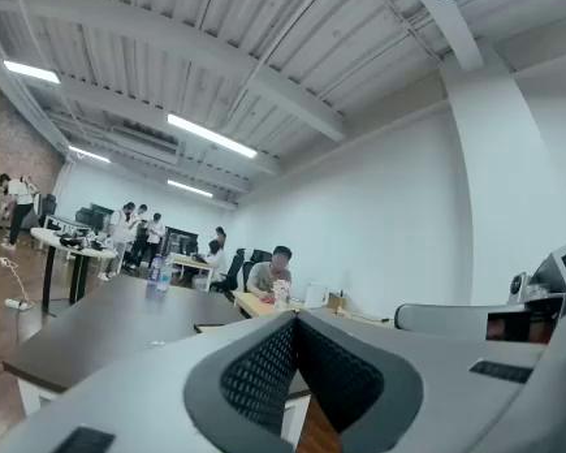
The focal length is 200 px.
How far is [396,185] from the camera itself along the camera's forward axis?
173.2 cm

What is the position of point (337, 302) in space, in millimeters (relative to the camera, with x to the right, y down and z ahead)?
(465, 666, 1614)

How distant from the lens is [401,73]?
4.849 ft

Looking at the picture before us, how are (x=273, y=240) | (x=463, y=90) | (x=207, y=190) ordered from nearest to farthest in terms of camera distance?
(x=463, y=90), (x=273, y=240), (x=207, y=190)

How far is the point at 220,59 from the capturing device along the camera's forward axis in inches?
58.38

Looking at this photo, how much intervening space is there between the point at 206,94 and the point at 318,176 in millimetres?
2022

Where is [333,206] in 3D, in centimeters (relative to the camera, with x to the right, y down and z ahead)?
(64.8, -25.6, 244.4)

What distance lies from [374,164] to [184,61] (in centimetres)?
259.9

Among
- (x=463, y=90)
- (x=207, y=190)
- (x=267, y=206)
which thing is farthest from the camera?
(x=207, y=190)

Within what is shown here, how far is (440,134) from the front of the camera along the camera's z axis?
137.9 cm

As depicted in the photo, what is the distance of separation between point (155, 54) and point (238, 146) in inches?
63.63

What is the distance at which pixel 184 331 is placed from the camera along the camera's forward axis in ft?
2.353

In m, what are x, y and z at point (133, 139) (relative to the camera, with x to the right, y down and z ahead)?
(-3.010, -1.661, 3.198)

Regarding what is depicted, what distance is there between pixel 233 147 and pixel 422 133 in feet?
7.386

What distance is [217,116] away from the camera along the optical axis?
2782 mm

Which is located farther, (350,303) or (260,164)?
(260,164)

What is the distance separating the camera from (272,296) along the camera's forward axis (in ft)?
5.185

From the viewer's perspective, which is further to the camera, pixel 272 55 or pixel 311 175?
pixel 311 175

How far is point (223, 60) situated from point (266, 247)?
2978 mm

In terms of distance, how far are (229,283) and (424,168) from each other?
3.835 meters

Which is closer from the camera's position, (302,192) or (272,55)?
(272,55)

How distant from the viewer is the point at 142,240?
424.4 cm

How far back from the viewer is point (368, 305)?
5.547 ft
